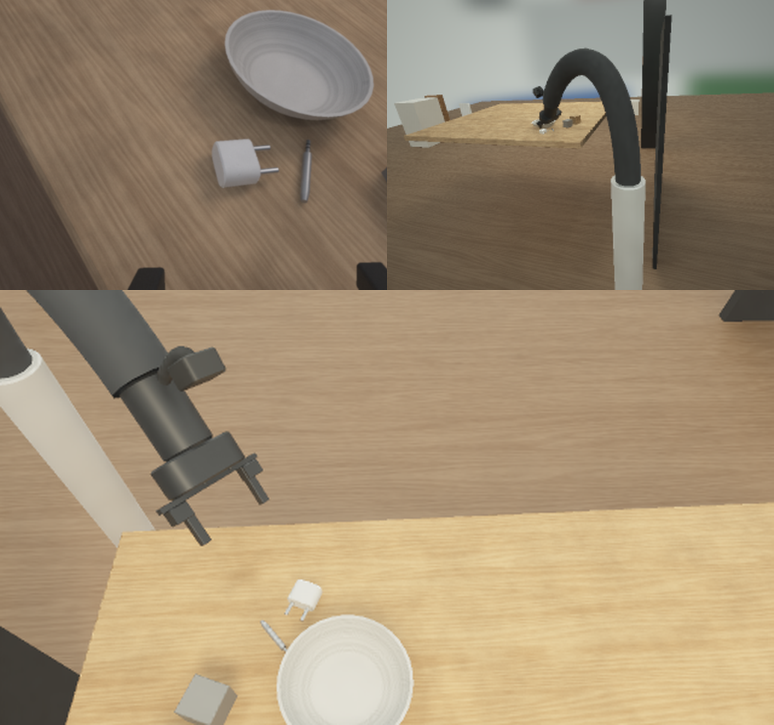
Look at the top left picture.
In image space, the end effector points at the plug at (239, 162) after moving up.
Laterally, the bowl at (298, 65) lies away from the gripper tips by 5.2 centimeters right.
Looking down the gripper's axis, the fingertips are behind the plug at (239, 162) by 9.7 centimeters.
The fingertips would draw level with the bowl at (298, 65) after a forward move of 20.8 centimeters.
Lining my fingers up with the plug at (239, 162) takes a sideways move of 0.7 centimeters left.
